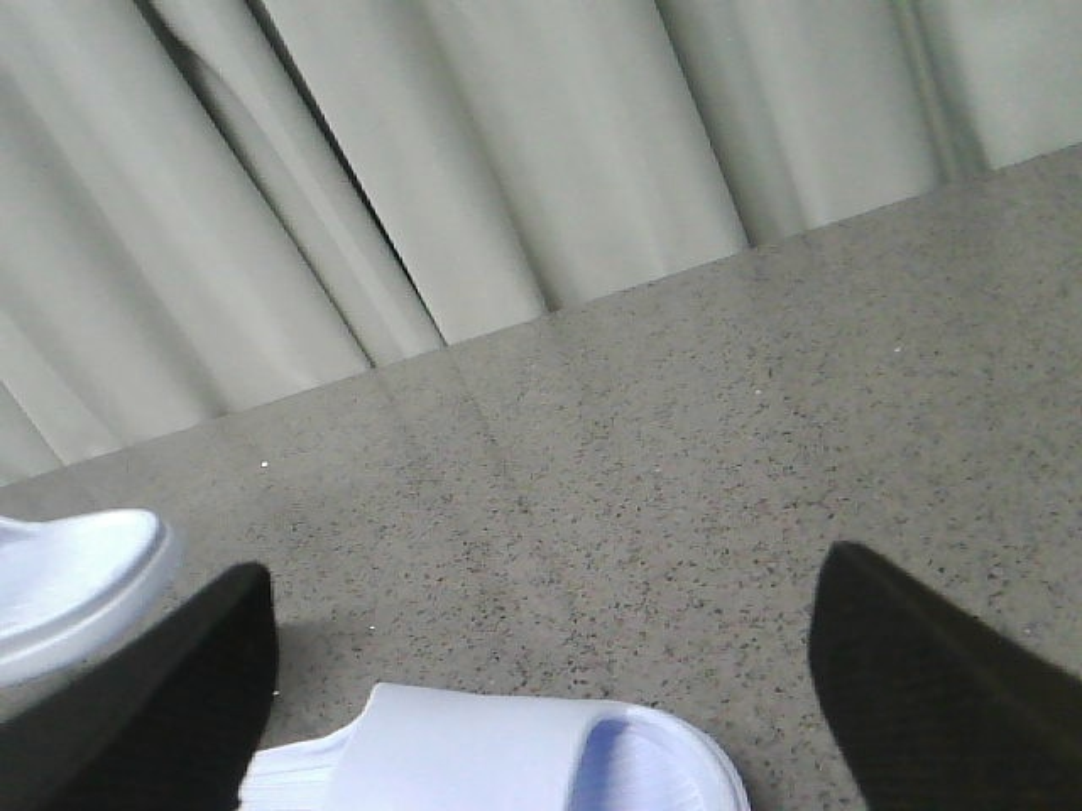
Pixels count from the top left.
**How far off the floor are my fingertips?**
0.165 meters

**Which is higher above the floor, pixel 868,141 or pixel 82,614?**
pixel 82,614

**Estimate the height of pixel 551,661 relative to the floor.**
0.000 meters

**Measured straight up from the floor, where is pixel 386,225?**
0.114 meters

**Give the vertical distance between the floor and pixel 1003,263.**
0.000 meters

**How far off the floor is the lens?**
0.241 meters

